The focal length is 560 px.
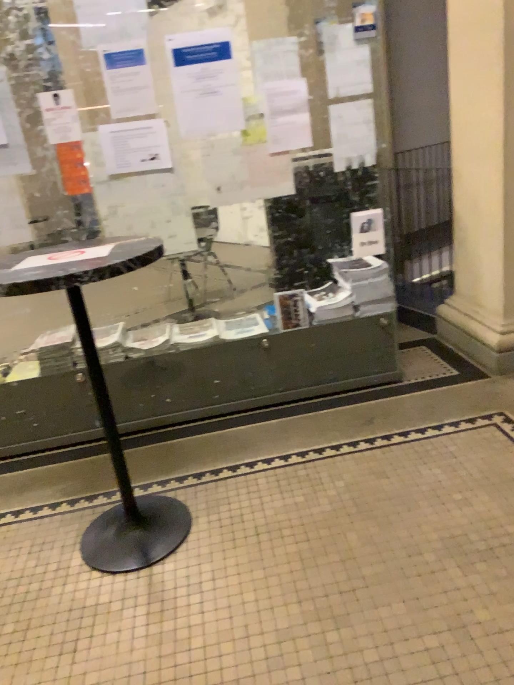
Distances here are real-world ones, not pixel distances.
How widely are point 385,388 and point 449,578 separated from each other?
138cm

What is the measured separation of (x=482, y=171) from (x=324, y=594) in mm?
2176

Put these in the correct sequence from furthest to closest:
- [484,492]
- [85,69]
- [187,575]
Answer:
1. [85,69]
2. [484,492]
3. [187,575]

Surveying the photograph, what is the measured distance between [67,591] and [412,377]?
2035mm

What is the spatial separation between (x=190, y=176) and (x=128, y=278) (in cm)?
60

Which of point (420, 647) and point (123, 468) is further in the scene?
point (123, 468)

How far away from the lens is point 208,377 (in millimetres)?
3004

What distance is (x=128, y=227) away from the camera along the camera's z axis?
2.70 metres

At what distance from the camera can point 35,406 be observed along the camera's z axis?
2.92 meters

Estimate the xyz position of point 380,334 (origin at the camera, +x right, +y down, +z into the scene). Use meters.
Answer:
(0.68, 0.00, 3.08)

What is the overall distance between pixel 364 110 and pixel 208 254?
39.8 inches

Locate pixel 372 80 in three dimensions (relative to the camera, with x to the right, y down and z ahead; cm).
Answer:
(54, -118, 262)

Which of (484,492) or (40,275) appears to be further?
(484,492)

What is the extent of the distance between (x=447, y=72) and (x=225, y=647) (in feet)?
9.71

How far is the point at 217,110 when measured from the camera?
2549 millimetres

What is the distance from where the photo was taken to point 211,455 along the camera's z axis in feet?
8.82

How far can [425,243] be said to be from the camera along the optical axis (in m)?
4.09

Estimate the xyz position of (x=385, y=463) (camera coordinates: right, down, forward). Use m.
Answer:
(0.56, 0.55, 2.42)

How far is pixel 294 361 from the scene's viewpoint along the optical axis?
120 inches

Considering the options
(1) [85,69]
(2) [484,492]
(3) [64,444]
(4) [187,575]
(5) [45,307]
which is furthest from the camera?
(3) [64,444]

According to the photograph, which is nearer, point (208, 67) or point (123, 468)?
point (123, 468)

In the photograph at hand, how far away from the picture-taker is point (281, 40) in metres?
2.54

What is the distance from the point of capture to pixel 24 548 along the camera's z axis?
7.31 ft
